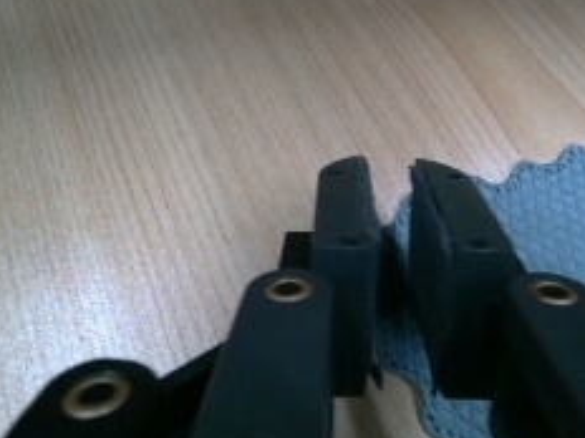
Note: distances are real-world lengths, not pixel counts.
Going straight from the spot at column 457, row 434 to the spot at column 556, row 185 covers 0.06 meters.
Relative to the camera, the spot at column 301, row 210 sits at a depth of 0.12 meters.
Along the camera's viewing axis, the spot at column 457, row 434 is 0.09 meters out.
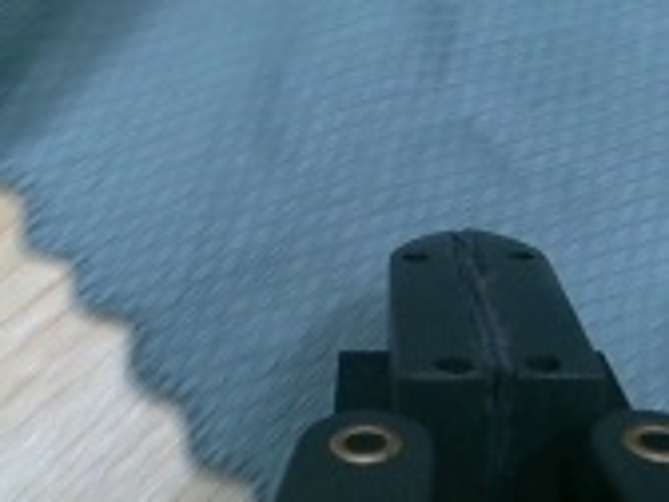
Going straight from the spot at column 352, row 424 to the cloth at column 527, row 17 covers 0.09 meters.
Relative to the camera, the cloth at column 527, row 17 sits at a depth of 0.13 meters.
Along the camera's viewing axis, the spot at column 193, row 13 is 0.14 meters out.
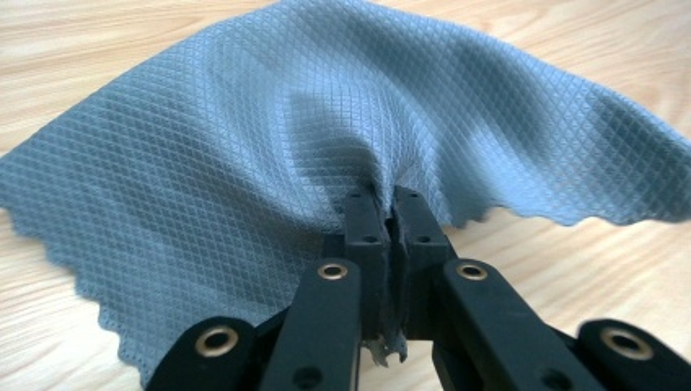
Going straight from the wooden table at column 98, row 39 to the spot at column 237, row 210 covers 0.15 meters.
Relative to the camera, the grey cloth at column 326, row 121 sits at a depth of 0.12 meters.
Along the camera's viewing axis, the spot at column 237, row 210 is 0.11 meters out.
